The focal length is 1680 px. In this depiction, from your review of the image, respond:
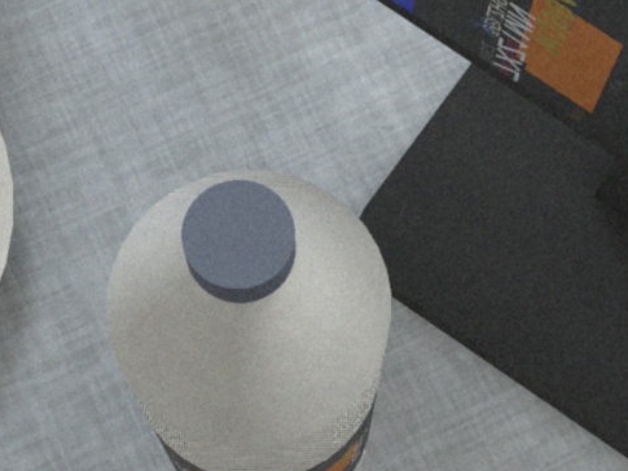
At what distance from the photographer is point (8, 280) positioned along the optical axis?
2.496 feet

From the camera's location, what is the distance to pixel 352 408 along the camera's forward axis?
20.67 inches

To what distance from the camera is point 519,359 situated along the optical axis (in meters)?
0.74

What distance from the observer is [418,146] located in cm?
76.8

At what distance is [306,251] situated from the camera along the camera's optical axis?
1.551ft

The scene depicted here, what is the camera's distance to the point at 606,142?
2.216 feet

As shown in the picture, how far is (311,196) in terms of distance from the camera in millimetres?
513

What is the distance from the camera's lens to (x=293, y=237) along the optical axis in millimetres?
443

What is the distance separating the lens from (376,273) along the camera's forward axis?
51.3cm

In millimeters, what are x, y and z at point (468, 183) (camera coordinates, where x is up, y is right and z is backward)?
(24, 70, -763)
